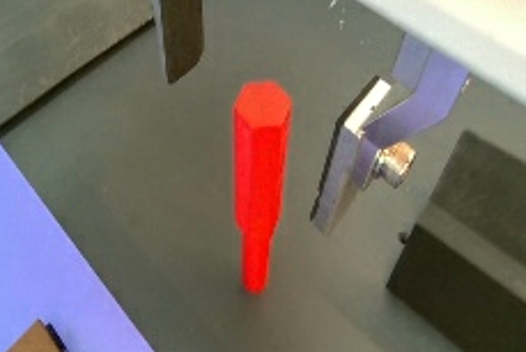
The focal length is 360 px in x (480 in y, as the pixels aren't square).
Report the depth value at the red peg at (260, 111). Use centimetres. About 13.6 cm.
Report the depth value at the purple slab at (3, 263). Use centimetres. About 16.1 cm.
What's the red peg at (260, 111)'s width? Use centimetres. About 2.0 cm.
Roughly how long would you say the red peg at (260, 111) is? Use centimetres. About 9.6 cm.
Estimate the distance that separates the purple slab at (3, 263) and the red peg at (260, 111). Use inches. About 4.9 in.
